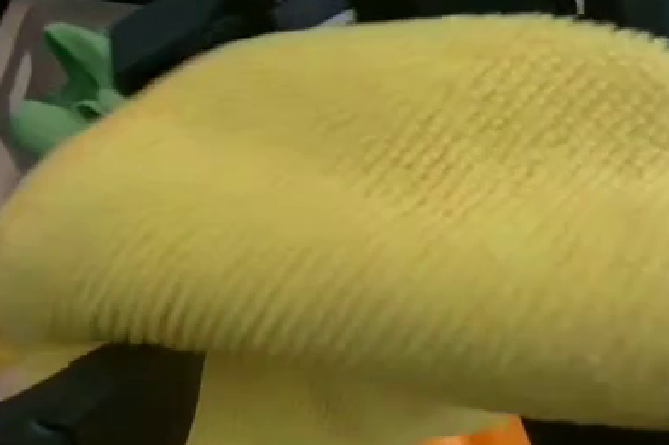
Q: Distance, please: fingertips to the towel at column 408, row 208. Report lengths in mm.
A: approx. 46 millimeters
